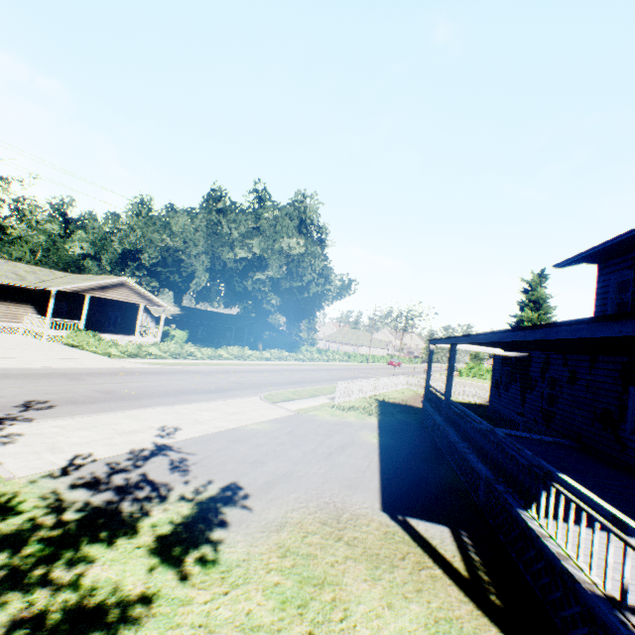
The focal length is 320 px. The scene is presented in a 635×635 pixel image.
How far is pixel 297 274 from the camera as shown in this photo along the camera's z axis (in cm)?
3788

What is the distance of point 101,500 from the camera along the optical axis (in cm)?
595

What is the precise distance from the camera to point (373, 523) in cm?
650

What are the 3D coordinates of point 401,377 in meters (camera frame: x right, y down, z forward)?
(7.83, 5.61, 29.66)

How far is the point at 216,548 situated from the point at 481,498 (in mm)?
6205

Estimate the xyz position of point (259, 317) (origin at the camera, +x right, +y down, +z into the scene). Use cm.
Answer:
(-799, 7, 4369)

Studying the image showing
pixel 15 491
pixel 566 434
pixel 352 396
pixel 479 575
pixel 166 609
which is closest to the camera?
pixel 166 609

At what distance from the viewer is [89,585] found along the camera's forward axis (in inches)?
161

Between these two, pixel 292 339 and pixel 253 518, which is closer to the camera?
pixel 253 518

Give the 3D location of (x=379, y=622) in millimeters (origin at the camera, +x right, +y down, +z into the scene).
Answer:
(816, 4016, 4180)

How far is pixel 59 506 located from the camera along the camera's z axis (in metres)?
5.60

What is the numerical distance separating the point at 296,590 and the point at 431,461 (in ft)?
24.9

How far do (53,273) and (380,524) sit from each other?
40.5m

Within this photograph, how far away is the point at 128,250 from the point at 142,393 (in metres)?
51.2

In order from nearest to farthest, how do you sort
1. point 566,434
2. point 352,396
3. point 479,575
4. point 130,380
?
point 479,575 → point 566,434 → point 130,380 → point 352,396

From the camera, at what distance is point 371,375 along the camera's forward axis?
39.2 meters

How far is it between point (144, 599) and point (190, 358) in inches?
1040

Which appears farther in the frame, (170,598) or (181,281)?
(181,281)

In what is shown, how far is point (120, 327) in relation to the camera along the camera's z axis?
3575cm

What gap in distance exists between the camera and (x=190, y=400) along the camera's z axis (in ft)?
46.6

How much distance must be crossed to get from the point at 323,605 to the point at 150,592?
90.3 inches

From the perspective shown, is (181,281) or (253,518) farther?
(181,281)

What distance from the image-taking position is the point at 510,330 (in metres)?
7.09
